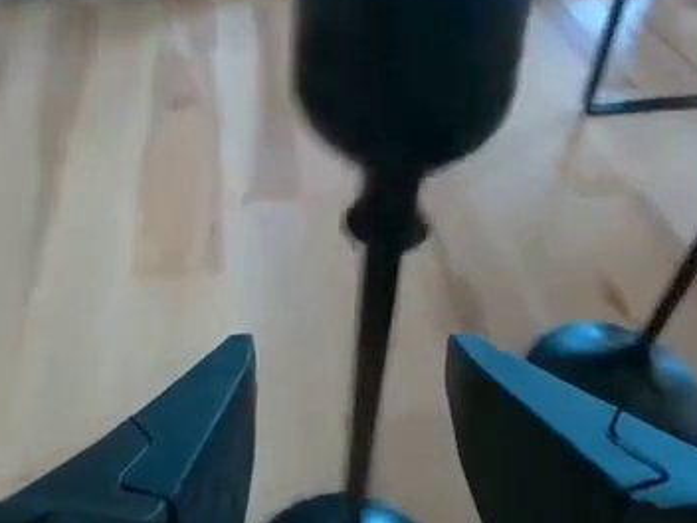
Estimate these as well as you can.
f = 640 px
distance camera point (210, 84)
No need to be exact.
41 cm
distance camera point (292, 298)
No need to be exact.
29 cm
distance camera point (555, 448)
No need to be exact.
7 cm
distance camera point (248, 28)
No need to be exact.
46 cm
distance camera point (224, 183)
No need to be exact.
34 cm
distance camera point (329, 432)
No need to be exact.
24 cm
